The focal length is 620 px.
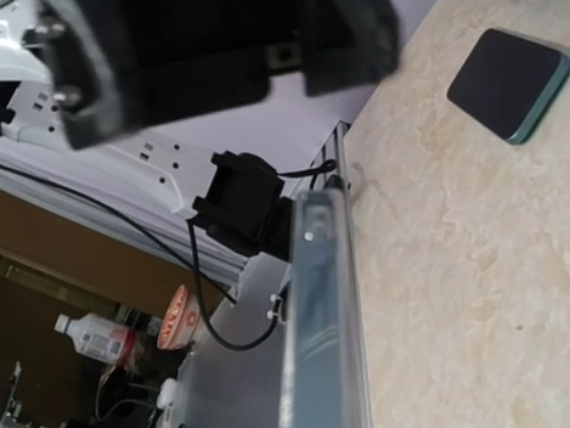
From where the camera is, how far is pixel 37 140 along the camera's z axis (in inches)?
20.44

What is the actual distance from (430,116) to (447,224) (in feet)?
0.474

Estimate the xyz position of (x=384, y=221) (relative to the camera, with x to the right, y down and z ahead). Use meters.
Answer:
(0.090, 0.007, 0.554)

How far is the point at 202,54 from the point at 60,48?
0.162 ft

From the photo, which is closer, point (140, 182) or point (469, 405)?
point (469, 405)

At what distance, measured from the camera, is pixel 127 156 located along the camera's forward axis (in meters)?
0.545

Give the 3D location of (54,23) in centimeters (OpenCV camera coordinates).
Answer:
(-6.3, -5.1, 15.9)

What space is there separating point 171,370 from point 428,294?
2.428ft

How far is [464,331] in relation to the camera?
1.229 feet

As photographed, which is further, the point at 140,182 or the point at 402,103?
the point at 402,103

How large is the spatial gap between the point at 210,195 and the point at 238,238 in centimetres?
5.1

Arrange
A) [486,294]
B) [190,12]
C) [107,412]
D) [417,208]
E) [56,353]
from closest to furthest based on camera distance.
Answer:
[190,12] → [486,294] → [417,208] → [107,412] → [56,353]

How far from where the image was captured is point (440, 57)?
0.590 metres

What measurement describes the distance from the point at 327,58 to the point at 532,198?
234mm

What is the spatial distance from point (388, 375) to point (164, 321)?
26.85 inches

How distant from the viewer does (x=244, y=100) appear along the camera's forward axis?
0.685 ft

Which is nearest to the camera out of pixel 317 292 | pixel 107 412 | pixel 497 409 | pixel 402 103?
pixel 317 292

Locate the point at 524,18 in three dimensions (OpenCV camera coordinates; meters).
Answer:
(0.190, -0.157, 0.463)

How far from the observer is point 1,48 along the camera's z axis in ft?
1.200

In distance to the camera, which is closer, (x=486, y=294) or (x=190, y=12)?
(x=190, y=12)

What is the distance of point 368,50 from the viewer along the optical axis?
0.152 meters

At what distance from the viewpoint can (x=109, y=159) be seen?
54.5 centimetres

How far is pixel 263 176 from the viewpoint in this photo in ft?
1.959
